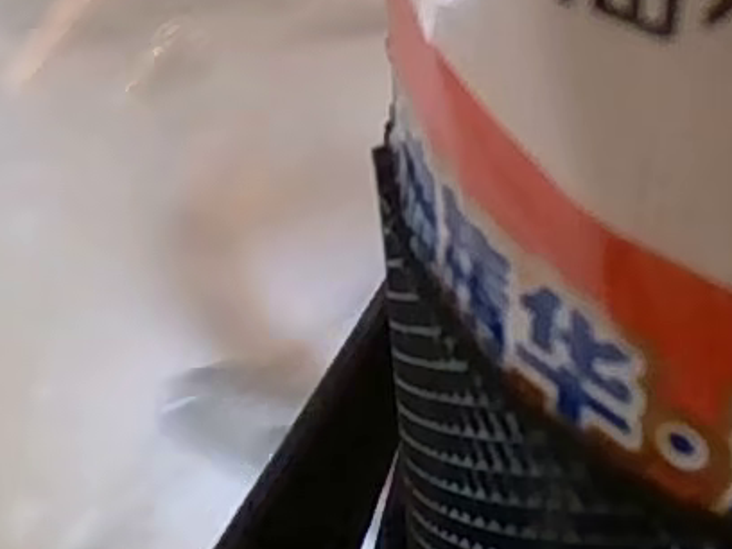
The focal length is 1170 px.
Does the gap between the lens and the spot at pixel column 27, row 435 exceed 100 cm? no
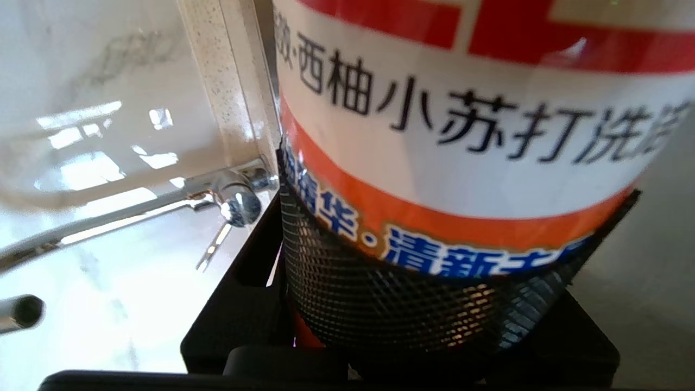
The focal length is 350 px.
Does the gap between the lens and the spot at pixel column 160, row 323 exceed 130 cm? no
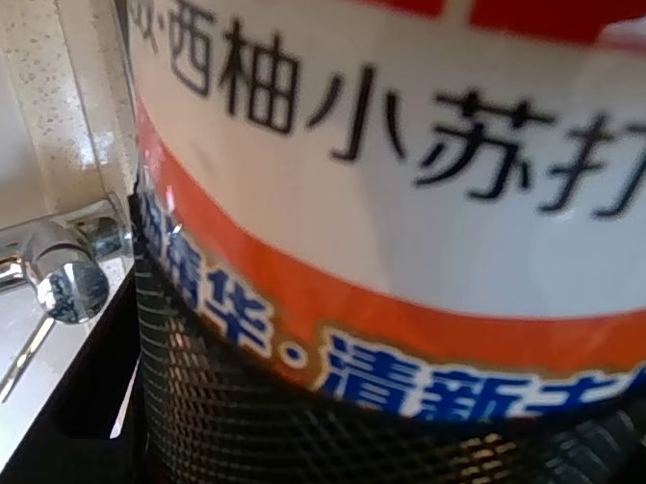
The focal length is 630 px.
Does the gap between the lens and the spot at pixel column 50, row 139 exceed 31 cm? yes
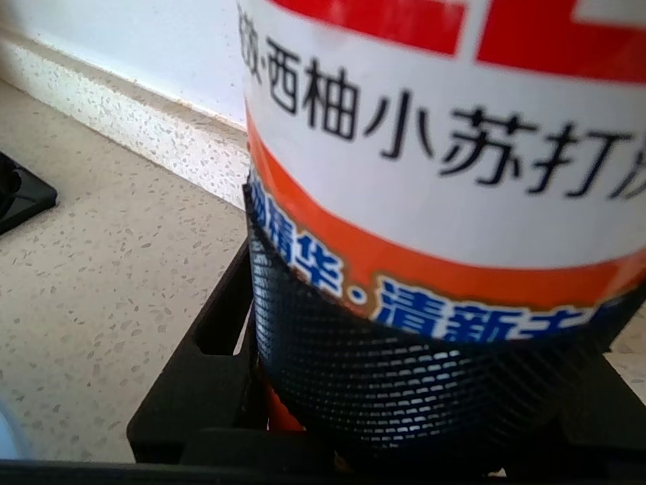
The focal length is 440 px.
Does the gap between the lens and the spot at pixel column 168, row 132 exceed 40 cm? no
